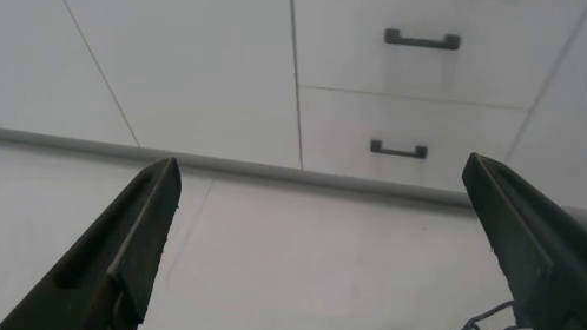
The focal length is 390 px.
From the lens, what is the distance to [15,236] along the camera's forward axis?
0.855 metres

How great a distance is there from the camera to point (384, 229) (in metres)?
0.871

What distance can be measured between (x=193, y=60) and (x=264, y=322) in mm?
503

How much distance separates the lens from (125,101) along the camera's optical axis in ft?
2.608

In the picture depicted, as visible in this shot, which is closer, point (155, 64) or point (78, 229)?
point (155, 64)

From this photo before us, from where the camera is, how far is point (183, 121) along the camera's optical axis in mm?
799

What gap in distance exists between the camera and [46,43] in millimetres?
724

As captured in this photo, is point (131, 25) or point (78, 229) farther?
point (78, 229)

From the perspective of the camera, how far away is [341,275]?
79.4 cm

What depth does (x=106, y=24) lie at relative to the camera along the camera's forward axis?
66.8 centimetres

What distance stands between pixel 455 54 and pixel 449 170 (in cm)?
25.3

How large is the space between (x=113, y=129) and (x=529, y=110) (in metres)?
0.822

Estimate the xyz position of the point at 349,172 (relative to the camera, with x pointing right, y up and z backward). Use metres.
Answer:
(0.115, -0.017, -0.810)

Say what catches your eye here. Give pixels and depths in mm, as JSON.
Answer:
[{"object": "drawers", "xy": [437, 99], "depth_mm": 640}]

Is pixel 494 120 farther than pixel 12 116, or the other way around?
pixel 12 116

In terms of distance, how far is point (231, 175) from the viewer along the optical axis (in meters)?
0.970

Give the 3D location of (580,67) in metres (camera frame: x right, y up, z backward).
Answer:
(0.414, 0.141, -0.556)

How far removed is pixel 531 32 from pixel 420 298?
1.685 ft
